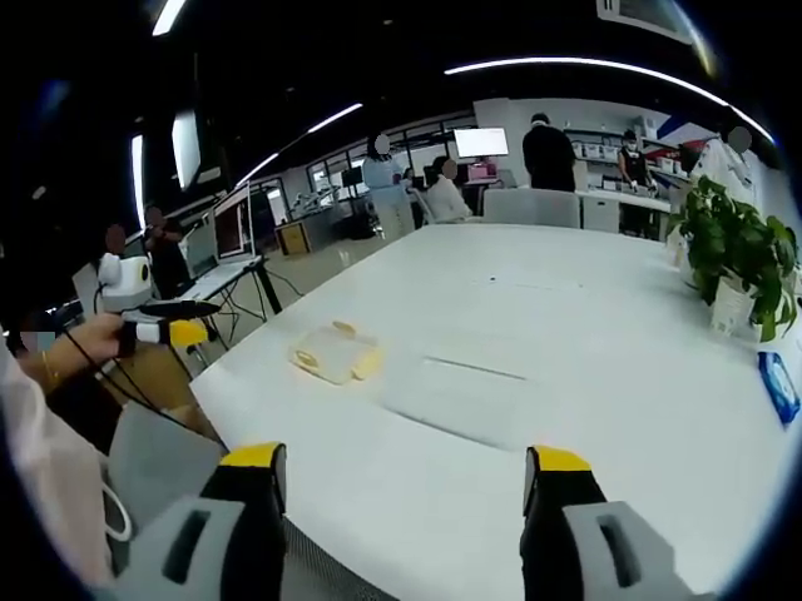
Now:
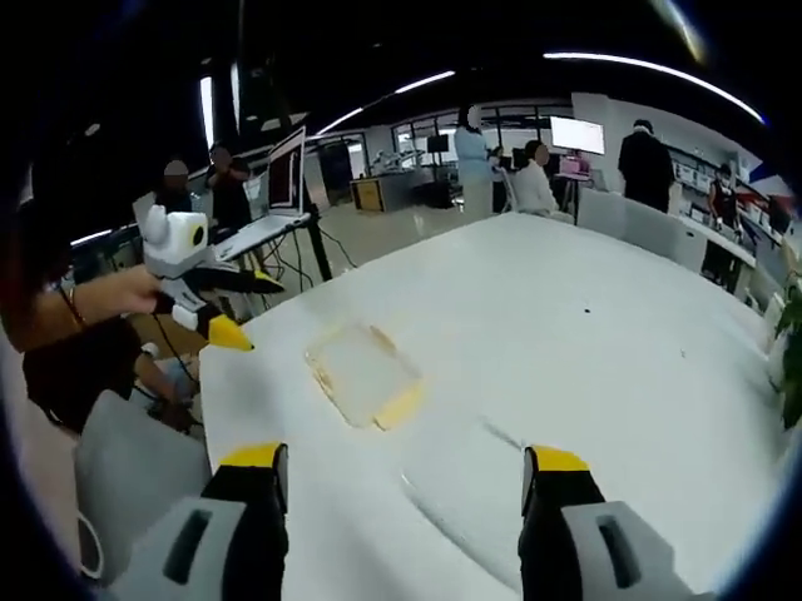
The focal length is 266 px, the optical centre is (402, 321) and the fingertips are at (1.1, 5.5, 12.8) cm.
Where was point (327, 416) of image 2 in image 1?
[316, 385]
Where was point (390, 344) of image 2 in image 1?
[351, 330]
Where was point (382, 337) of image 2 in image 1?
[344, 326]
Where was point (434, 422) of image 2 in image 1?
[395, 365]
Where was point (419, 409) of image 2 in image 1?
[383, 360]
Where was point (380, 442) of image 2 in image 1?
[360, 387]
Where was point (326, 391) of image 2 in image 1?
[311, 371]
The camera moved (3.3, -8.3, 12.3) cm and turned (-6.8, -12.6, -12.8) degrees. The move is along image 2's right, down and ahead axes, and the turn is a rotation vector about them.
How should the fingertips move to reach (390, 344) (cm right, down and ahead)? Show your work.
Match in image 1: (351, 330)
Lens distortion: small
Without the rotation = (351, 330) rotated by (6.8, 12.6, 12.8) degrees = (412, 294)
Disparity in y = 294 - 344 = -50 px
Pixels from centre = 294 - 321 = -27 px
Depth = (focal length * move down - pixels from centre * move ahead) / disparity = (266 * (-8.3) - (-27) * 12.3) / (-50) = (-2207.8 - (-332.1)) / (-50) = -1875.7 / (-50) = 37.5 cm
Right of the camera = (x - centre x) * depth / focal length = (390 - 402) * 37.5 / 266 = -1.7 cm
Down from the camera = (y - centre y) * depth / focal length = (344 - 321) * 37.5 / 266 = 3.2 cm
Offset = (right, down, depth) - fingertips = (-1.7, 3.2, 37.5) - (1.1, 5.5, 12.8) = (-2.8, -2.3, 24.7) cm
Between the fingers? no
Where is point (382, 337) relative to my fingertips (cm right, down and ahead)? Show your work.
Match in image 1: (344, 326)
Lens distortion: small
Without the rotation = (344, 326) rotated by (6.8, 12.6, 12.8) degrees = (407, 288)
Disparity in y = 288 - 337 = -49 px
Pixels from centre = 288 - 321 = -33 px
Depth = (focal length * move down - pixels from centre * move ahead) / disparity = (266 * (-8.3) - (-33) * 12.3) / (-49) = (-2207.8 - (-405.9)) / (-49) = -1801.9 / (-49) = 36.8 cm
Right of the camera = (x - centre x) * depth / focal length = (382 - 402) * 36.8 / 266 = -2.8 cm
Down from the camera = (y - centre y) * depth / focal length = (337 - 321) * 36.8 / 266 = 2.2 cm
Offset = (right, down, depth) - fingertips = (-2.8, 2.2, 36.8) - (1.1, 5.5, 12.8) = (-3.9, -3.3, 24.0) cm
Between the fingers? no
